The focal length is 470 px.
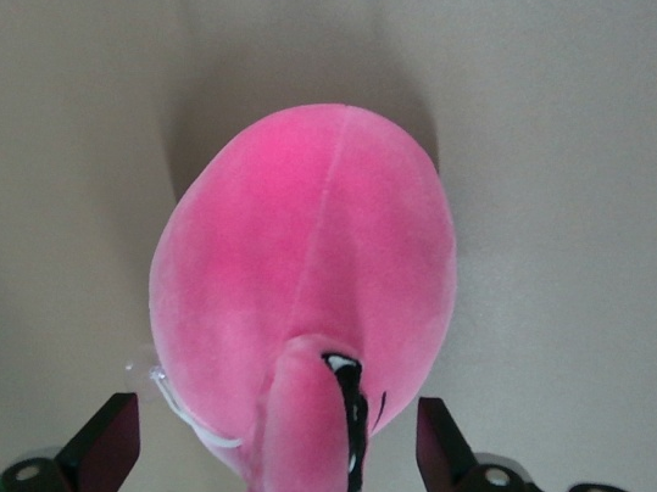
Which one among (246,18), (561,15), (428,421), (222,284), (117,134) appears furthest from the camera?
(117,134)

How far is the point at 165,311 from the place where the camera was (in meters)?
0.179

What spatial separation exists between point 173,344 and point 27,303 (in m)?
0.259

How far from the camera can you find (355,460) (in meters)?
0.140

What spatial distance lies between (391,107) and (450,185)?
0.177 feet

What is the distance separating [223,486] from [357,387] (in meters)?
0.352

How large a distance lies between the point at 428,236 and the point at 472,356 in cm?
16.6

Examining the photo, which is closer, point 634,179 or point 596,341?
point 634,179

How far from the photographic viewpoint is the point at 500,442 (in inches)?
13.69

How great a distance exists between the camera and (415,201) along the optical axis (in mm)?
181

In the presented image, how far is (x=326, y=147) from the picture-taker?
0.177m

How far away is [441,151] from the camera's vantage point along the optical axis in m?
0.257

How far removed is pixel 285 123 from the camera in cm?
18.6

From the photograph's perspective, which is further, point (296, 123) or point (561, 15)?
point (561, 15)

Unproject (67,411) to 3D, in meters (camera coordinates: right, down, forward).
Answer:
(-0.237, 0.150, 0.415)

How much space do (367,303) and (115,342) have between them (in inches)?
11.01

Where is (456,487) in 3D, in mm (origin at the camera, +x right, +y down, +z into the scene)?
(28, 53, 105)

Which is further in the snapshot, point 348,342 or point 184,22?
point 184,22

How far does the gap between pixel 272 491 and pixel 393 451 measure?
0.899 feet

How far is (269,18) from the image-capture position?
238 mm

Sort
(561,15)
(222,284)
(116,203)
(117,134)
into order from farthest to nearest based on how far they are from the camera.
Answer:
(116,203), (117,134), (561,15), (222,284)

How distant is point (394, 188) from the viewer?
0.581 ft

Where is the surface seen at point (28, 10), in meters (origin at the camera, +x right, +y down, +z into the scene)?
(-0.167, -0.132, 0.254)
